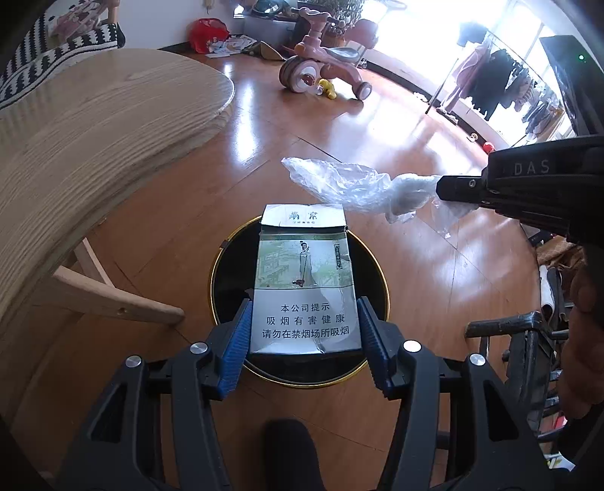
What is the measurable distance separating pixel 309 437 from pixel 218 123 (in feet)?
1.706

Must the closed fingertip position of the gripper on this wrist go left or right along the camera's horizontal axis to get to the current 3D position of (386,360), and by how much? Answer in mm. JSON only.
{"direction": "right", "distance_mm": 31}

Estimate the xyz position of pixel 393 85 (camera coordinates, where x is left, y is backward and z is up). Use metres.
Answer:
(-1.033, -2.043, 1.808)

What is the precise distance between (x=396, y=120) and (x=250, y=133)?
112.1 centimetres

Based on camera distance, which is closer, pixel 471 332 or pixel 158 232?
pixel 158 232

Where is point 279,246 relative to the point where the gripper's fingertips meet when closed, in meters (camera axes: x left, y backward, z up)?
(0.014, -0.012, 0.034)

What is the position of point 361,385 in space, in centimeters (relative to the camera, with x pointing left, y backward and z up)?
(-14.4, -48.0, -34.6)

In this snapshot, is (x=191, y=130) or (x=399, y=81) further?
(x=399, y=81)

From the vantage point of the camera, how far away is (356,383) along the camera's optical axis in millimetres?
480

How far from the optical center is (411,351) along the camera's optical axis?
0.071 meters

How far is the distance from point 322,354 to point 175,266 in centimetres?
51.6

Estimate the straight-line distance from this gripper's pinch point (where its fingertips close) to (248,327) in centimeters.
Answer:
3.5

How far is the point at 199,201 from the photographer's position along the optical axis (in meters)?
0.620

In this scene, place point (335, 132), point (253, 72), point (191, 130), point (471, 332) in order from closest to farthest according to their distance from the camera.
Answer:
point (191, 130) → point (471, 332) → point (335, 132) → point (253, 72)

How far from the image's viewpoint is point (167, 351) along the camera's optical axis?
0.407 m

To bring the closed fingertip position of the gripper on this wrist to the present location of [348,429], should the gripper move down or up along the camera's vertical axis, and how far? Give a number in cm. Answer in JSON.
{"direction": "down", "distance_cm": 40.6}

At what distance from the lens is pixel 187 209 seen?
59.4 centimetres

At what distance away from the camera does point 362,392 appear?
47.1 centimetres

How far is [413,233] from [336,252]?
2.496 ft

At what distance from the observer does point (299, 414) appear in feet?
1.359

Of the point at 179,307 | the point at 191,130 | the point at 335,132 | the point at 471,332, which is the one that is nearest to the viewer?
the point at 191,130

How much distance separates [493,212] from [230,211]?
1.616m

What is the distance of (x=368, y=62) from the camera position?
2.170 m

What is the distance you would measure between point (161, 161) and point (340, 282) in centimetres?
12.0

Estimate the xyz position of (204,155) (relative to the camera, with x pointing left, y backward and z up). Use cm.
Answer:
(34.3, -71.8, 31.2)

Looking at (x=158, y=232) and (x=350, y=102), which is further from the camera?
(x=350, y=102)

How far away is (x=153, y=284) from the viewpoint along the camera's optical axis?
1.535 feet
